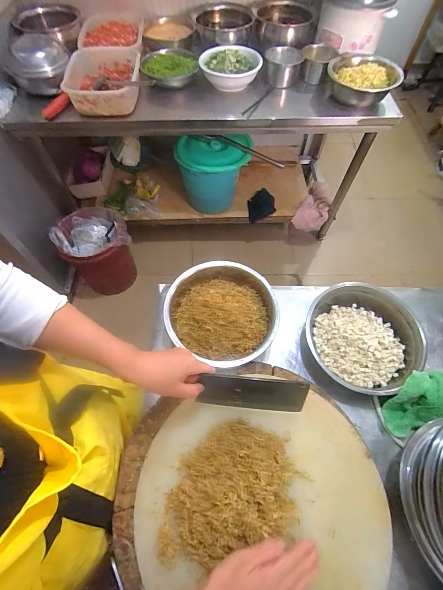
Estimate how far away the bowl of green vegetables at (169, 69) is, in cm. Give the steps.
Edges: (140, 69), (198, 69)
Real size ≈ 24.2 cm
Size in the image = 198 − 140 = 58 px
Focal length ≈ 300 px
Depth = focal length × real size / size in the image = 300 × 24.2 / 58 = 125.2 cm
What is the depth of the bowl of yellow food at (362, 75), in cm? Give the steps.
Edges: (328, 77), (404, 77)
Real size ≈ 30.4 cm
Size in the image = 404 − 328 = 76 px
Depth = focal length × real size / size in the image = 300 × 30.4 / 76 = 120.0 cm
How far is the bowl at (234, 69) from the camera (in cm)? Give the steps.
Edges: (198, 64), (262, 64)
Real size ≈ 26.1 cm
Size in the image = 262 − 198 = 64 px
Depth = focal length × real size / size in the image = 300 × 26.1 / 64 = 122.3 cm
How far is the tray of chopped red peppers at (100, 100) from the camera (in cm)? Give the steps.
Edges: (61, 88), (138, 88)
Real size ≈ 29.6 cm
Size in the image = 138 − 61 = 77 px
Depth = focal length × real size / size in the image = 300 × 29.6 / 77 = 115.3 cm
